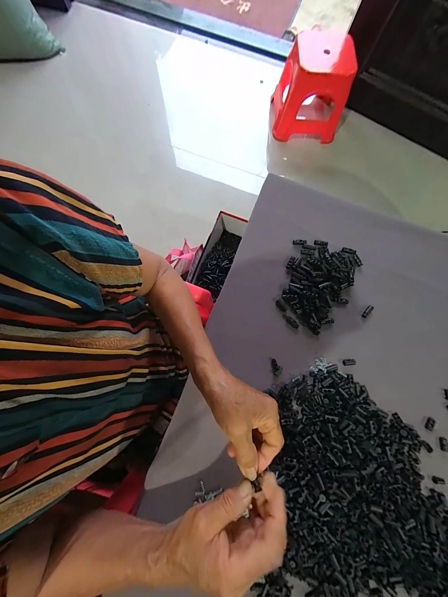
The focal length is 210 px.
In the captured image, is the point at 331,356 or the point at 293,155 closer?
the point at 331,356

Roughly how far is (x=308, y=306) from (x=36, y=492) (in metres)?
0.393

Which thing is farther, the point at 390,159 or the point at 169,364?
the point at 390,159

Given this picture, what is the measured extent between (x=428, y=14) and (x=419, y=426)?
133.1cm

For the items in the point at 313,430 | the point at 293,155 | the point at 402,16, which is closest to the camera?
the point at 313,430

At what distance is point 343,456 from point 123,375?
315 mm

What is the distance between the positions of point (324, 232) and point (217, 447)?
16.38 inches

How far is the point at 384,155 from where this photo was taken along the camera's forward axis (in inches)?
50.40

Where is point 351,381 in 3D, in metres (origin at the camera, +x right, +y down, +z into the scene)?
(0.212, 0.138, 0.351)

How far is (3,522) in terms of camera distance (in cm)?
17.0

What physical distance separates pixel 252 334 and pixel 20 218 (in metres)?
0.316

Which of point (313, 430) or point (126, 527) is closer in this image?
point (126, 527)

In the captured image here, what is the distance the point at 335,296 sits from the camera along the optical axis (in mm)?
376

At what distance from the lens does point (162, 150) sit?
1.399 metres

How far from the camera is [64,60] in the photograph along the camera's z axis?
133.3cm

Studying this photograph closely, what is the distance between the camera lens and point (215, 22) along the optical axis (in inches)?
49.07

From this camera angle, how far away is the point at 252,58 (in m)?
1.282

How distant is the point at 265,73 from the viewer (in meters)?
1.292

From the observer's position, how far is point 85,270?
200 millimetres

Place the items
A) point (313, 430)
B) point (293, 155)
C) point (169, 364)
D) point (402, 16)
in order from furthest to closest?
1. point (293, 155)
2. point (402, 16)
3. point (169, 364)
4. point (313, 430)

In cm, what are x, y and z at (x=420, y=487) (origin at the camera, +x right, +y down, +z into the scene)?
(29.8, 28.6, 32.0)

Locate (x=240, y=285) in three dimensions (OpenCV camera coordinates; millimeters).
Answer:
(29, -23, 381)

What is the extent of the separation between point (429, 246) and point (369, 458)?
38.4cm
